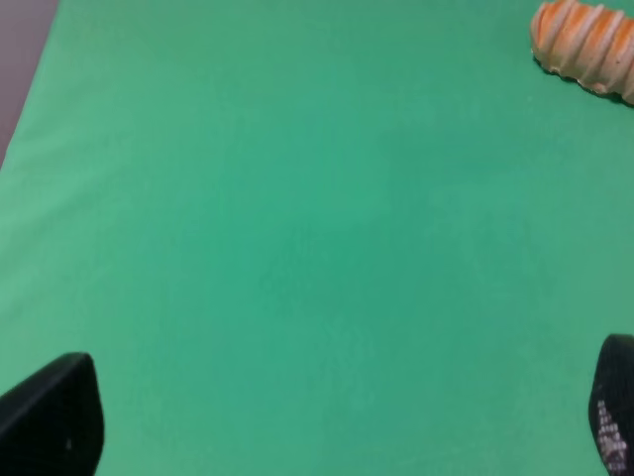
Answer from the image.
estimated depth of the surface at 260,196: 421 mm
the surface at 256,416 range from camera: 343 mm
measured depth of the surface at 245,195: 422 mm
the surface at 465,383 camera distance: 350 mm
